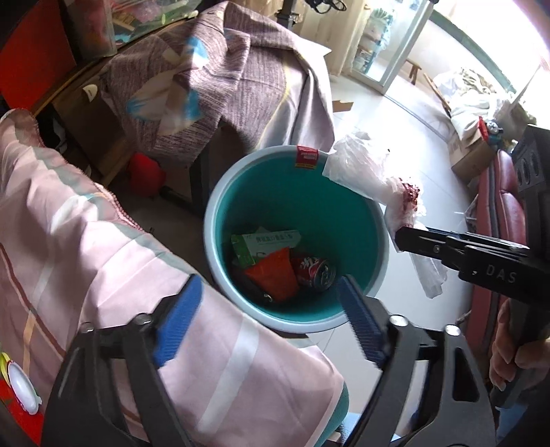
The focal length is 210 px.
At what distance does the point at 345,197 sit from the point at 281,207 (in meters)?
0.133

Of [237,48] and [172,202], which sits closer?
[237,48]

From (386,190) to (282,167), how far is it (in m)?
0.176

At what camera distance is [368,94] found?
45.90 inches

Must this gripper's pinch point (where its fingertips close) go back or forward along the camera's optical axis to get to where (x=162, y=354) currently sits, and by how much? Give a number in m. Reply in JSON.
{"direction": "back", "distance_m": 0.072}

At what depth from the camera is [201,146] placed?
0.272m

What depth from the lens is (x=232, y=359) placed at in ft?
0.391

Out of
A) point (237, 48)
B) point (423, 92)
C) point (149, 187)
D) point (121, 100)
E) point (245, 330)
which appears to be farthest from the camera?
point (423, 92)

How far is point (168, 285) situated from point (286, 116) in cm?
35.0

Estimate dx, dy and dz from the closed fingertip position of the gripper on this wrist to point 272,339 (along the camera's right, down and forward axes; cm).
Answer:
(0.3, 5.5, 1.4)

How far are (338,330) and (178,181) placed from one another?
2.406ft

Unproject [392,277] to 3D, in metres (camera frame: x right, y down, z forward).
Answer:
(0.469, 0.207, 0.687)

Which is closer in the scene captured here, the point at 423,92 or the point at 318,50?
the point at 318,50

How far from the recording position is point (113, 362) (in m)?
0.094

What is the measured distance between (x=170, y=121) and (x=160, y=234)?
485 mm

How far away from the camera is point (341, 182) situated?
0.528 ft

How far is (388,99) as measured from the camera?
47.11 inches

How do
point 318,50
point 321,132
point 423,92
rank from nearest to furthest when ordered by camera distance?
point 318,50
point 321,132
point 423,92

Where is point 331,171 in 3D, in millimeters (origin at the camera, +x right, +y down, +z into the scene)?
(50, -41, 161)

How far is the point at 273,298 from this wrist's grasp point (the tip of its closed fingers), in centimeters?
21.5

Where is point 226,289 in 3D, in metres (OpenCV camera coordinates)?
(-0.041, 0.064, 0.196)

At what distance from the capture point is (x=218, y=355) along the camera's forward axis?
11.9 cm

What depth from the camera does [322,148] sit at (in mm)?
646

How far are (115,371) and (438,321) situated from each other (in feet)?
3.505

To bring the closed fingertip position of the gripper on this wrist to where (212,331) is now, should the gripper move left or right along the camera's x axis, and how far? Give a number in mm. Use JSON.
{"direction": "left", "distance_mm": 38}

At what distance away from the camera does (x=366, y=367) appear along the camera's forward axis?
54.9cm
